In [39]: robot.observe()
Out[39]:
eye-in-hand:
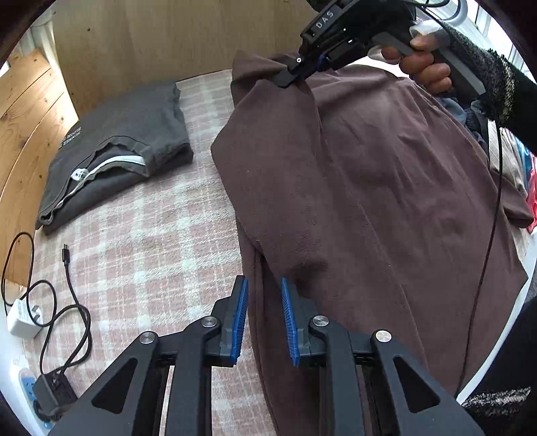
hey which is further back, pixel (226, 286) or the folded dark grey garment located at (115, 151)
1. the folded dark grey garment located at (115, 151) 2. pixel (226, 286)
1.
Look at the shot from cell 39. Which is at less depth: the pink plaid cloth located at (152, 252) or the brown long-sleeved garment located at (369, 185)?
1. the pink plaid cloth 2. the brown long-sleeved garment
1.
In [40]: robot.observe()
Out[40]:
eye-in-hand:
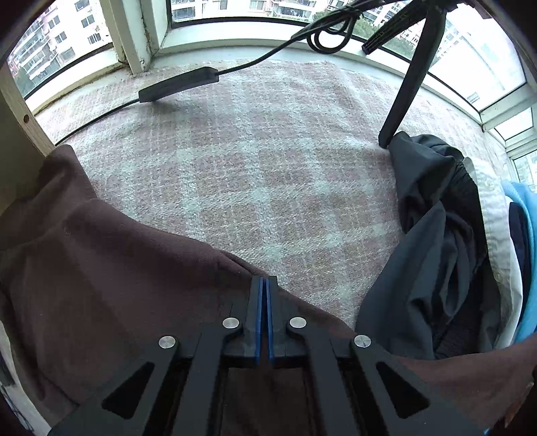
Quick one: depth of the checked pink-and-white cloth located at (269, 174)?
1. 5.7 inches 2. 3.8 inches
1.
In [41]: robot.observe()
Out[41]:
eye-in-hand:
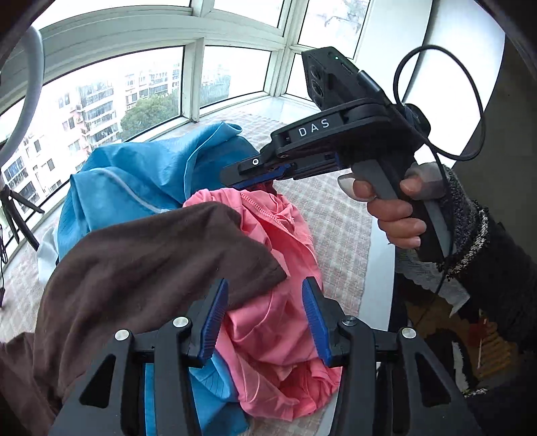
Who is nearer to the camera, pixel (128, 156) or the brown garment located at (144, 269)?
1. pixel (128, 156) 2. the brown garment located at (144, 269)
2.
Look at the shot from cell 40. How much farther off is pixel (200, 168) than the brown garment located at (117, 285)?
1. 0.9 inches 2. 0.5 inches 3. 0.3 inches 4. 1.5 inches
4.
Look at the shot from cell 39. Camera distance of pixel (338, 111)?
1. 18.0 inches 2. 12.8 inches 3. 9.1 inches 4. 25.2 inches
3.
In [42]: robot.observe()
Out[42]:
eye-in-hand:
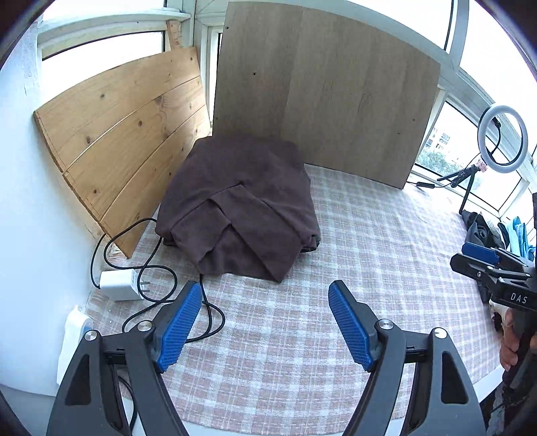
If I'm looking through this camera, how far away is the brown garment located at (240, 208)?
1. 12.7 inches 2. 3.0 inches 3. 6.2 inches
1.
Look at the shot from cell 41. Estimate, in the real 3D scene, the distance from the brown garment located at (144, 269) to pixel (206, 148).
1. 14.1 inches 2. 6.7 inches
2.
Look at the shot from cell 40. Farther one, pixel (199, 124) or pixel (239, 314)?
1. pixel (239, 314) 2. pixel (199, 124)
2.
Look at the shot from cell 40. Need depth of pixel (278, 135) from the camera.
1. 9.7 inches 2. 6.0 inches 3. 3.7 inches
2.
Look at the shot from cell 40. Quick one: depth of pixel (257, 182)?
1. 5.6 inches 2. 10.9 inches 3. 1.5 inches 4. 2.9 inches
1.
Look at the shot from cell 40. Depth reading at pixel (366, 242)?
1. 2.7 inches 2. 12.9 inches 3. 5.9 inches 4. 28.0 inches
3.
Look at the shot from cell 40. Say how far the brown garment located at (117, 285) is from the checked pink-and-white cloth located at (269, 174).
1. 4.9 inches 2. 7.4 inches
1.
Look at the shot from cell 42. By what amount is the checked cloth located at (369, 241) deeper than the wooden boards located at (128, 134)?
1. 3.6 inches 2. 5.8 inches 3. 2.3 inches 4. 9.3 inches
1.
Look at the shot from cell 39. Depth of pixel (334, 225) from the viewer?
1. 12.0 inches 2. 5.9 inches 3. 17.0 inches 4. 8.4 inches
2.
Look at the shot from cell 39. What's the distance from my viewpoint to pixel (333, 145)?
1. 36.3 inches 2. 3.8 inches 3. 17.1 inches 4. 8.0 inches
4.
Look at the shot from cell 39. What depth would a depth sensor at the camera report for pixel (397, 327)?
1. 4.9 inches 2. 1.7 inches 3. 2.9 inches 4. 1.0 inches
1.
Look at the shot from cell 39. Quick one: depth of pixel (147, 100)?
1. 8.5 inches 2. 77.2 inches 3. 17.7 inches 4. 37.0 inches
1.
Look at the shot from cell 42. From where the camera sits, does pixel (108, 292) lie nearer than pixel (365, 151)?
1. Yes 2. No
1.
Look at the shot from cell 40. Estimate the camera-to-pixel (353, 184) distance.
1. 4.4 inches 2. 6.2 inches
2.
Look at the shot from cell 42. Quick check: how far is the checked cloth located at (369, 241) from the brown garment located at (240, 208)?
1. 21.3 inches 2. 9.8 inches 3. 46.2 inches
2.
